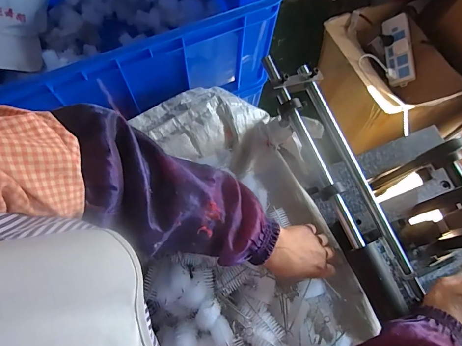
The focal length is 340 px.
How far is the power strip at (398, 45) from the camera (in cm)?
114.7
